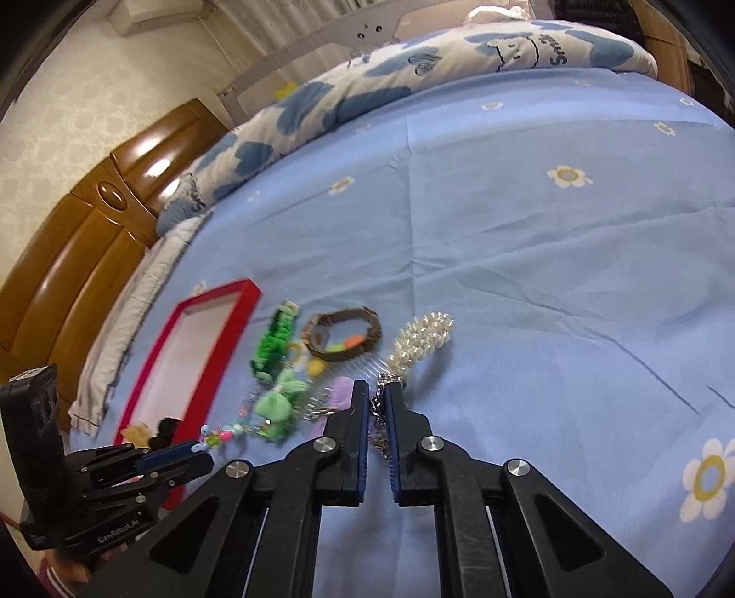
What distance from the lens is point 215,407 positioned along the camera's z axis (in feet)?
0.81

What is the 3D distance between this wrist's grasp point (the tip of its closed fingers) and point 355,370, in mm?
71

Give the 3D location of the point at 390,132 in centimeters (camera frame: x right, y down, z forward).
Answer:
(3.3, -37.4, 49.1)

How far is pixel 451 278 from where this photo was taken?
21.6 cm

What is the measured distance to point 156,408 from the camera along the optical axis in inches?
11.70

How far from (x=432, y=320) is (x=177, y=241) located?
840 millimetres

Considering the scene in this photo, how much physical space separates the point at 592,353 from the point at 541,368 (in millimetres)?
35

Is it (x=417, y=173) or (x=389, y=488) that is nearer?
(x=389, y=488)

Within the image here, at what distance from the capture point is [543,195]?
0.22 meters

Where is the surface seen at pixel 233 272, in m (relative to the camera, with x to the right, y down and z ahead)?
(-0.229, -0.071, 0.417)

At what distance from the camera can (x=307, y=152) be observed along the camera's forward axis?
672 millimetres

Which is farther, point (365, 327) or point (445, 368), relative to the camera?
point (365, 327)

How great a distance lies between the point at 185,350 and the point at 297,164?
523mm

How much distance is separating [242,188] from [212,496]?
3.068 feet

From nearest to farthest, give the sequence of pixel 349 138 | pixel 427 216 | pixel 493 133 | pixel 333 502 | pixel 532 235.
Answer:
pixel 333 502 < pixel 532 235 < pixel 427 216 < pixel 493 133 < pixel 349 138

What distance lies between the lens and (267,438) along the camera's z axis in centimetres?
19.7

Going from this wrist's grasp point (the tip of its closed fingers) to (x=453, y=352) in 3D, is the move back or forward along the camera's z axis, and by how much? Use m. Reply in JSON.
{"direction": "forward", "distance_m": 0.049}

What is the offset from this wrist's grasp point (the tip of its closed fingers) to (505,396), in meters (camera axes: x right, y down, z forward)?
(0.074, 0.009, 0.016)

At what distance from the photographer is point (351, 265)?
11.08 inches

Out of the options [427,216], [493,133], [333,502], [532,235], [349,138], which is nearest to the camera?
[333,502]

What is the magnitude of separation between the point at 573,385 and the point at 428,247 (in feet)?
0.55

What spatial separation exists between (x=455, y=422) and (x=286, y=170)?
2.357 feet

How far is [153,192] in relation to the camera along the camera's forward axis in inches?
35.73

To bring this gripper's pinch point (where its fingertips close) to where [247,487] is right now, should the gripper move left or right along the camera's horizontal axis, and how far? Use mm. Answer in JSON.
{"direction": "left", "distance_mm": 34}

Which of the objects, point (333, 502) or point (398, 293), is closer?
point (333, 502)

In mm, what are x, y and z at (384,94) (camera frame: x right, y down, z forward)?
(29, -598, 595)

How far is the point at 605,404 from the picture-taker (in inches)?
4.35
